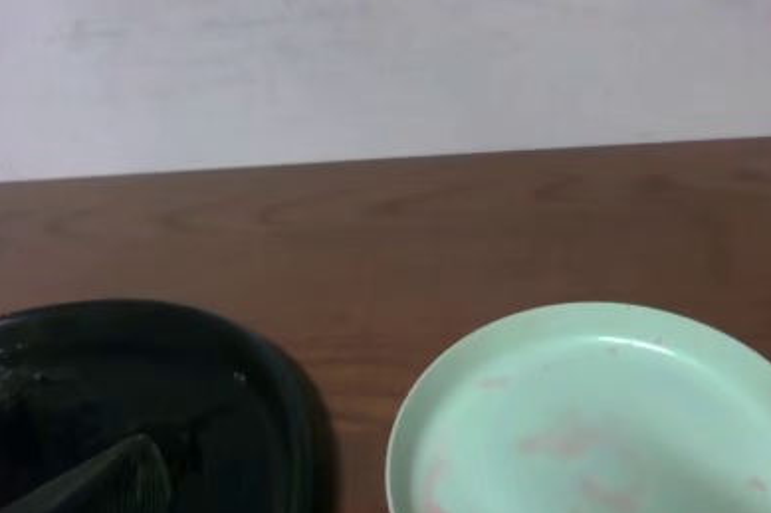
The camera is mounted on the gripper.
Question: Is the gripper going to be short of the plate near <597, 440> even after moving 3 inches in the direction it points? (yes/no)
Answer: yes

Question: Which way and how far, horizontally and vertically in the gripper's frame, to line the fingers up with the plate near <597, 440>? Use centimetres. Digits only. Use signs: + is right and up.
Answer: +5.9, -13.3

